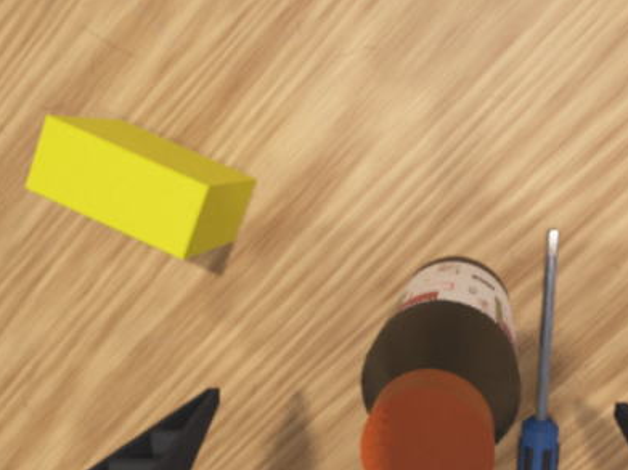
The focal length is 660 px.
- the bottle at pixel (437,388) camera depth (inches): 5.6
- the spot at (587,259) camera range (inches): 10.0
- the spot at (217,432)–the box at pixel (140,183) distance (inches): 5.0
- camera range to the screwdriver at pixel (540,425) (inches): 10.0
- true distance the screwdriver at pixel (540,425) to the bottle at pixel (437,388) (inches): 5.3
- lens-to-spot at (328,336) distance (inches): 11.2
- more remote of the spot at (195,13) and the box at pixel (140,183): spot at (195,13)
